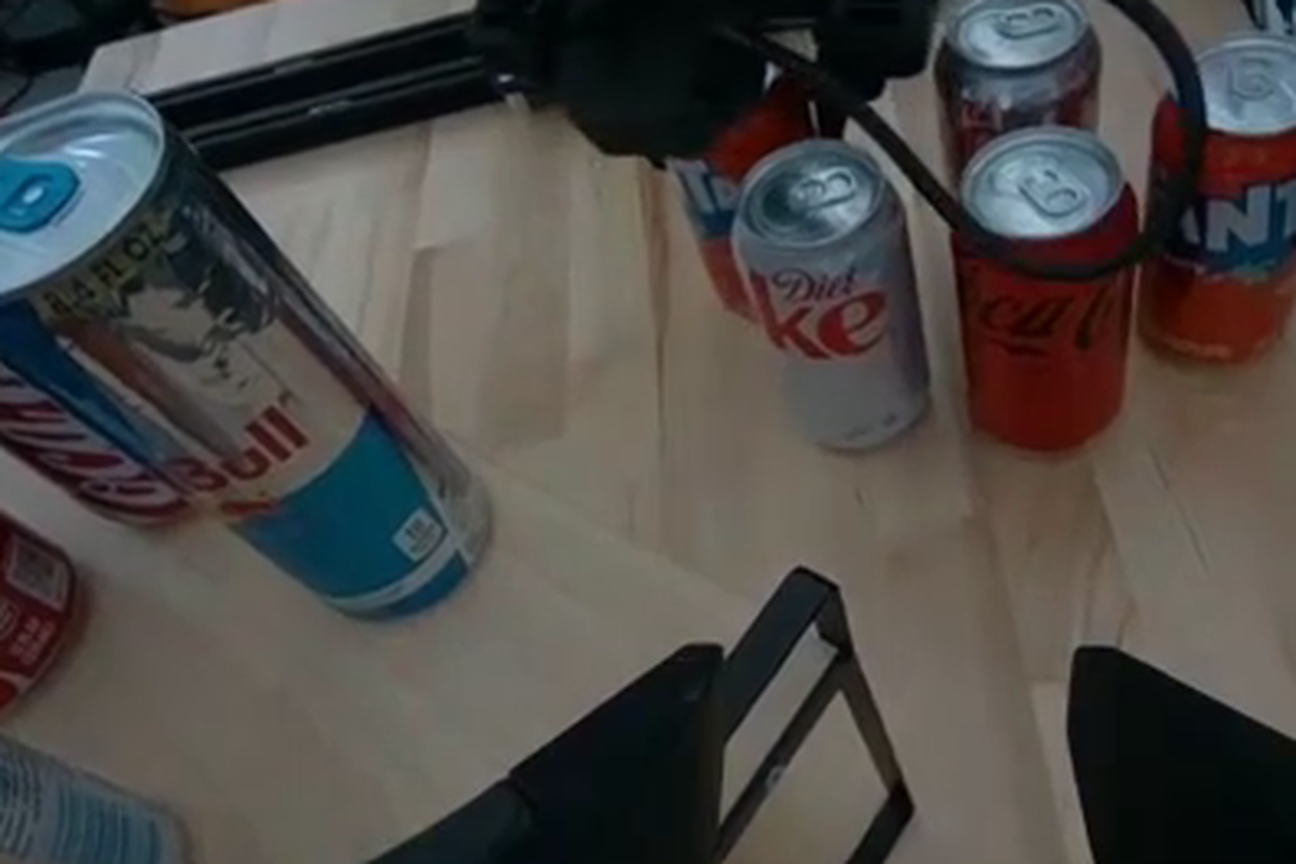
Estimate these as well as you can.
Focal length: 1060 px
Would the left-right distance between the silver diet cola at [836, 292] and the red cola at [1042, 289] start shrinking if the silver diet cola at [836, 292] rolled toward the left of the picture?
no

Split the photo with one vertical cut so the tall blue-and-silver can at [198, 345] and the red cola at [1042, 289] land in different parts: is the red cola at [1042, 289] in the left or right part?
right

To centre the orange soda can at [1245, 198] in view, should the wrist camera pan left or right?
right

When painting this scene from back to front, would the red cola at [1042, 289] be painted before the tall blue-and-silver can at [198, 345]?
yes

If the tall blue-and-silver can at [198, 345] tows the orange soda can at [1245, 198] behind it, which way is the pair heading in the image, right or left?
left

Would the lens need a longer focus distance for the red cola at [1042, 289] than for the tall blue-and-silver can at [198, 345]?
yes

